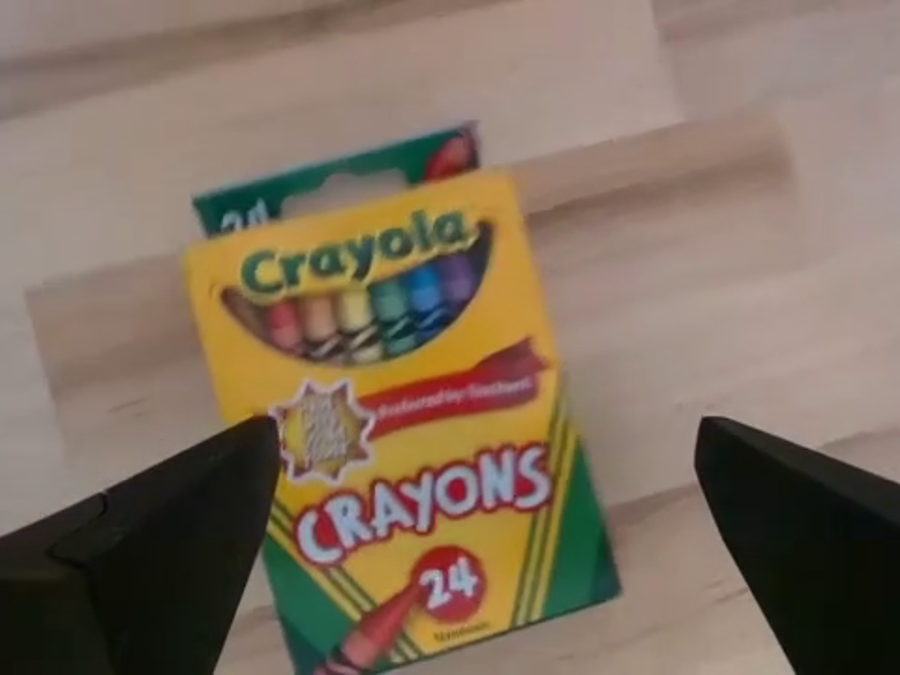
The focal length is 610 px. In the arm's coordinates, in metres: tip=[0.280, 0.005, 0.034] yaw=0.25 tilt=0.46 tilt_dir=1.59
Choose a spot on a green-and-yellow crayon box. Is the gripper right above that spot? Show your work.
Green-and-yellow crayon box: at (394, 392)
Going straight down, the gripper lands at: (481, 444)
Error right in the image ≈ -0.017 m
Error up in the image ≈ 0.011 m
Image right, in the arm's axes = (cos(yaw), sin(yaw)) = (cos(0.25), sin(0.25)) = (0.969, 0.247)
Image up, in the arm's axes = (-sin(yaw), cos(yaw)) = (-0.247, 0.969)
Move = error right × image right + error up × image up = -0.017 × (0.969, 0.247) + 0.011 × (-0.247, 0.969) = (-0.019, 0.006) m
Goal = tip + move = (0.280, 0.005) + (-0.019, 0.006) = (0.261, 0.011) m
Distance to move = √((-0.019)² + 0.006²) = 0.01992 m
Lined up (within 0.02 m)? 0.01992 < 0.02, so yes
